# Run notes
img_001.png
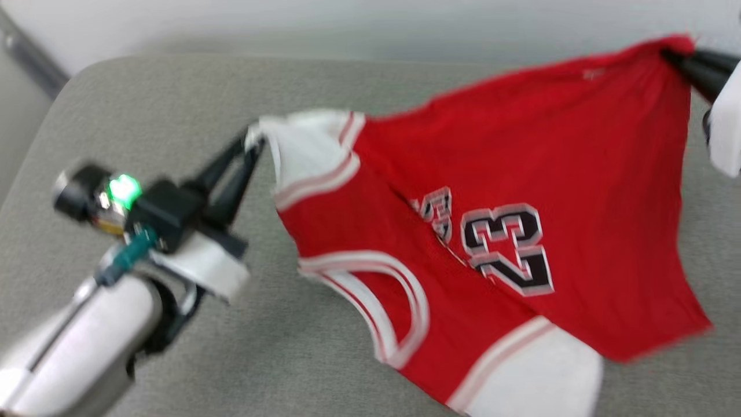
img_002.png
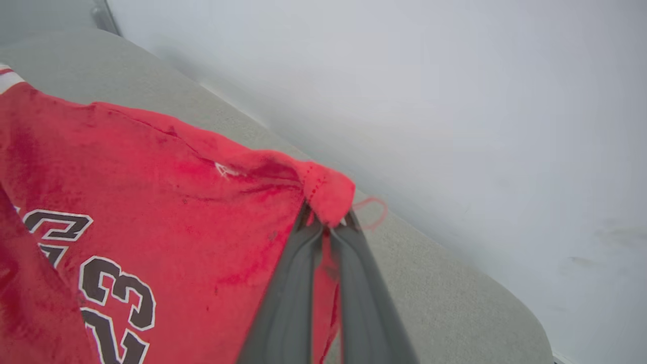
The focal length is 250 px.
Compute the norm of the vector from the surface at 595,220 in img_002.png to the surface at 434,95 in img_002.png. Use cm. 32.8 centimeters
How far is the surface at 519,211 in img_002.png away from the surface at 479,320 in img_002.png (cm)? 21.9 centimeters
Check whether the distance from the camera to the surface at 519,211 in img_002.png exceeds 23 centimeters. Yes
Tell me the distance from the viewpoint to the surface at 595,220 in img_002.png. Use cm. 37.4 centimeters
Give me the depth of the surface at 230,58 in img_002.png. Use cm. 58.5 centimeters
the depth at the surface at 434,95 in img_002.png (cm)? 39.3 centimeters
